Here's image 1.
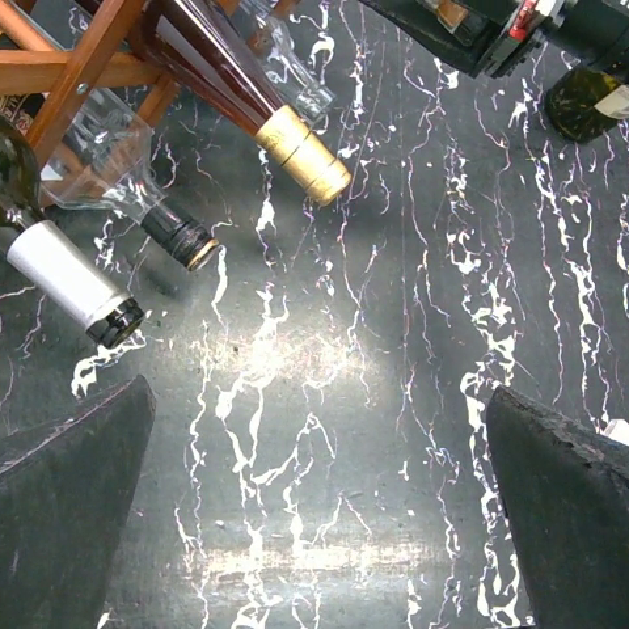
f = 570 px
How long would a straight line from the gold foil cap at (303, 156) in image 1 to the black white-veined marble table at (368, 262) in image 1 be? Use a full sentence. The 3D distance between the gold foil cap at (303, 156) in image 1 and the black white-veined marble table at (368, 262) in image 1 comes to 6.6 in.
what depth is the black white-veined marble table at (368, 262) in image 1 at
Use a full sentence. Seen from the camera, the black white-veined marble table at (368, 262) in image 1 lies at a depth of 19.8 in.
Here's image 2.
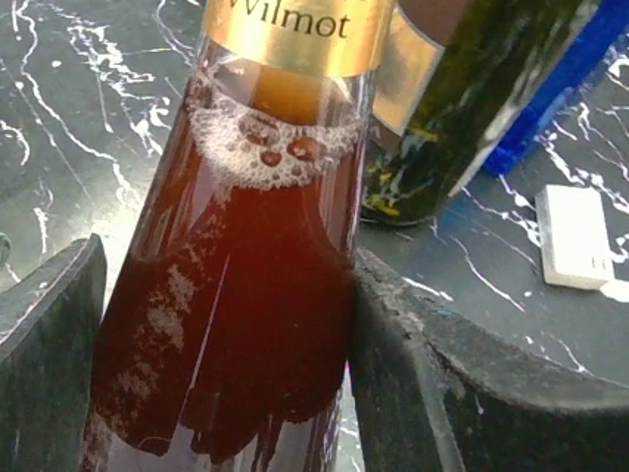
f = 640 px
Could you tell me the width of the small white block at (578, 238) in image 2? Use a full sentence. To fit around the small white block at (578, 238) in image 2, the fingers should spread 1.4 in.
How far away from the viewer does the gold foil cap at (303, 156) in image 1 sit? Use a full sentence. The distance from the camera to the gold foil cap at (303, 156) in image 1 is 13.8 in.
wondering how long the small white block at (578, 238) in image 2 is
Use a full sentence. Physically, the small white block at (578, 238) in image 2 is about 2.3 in in length.
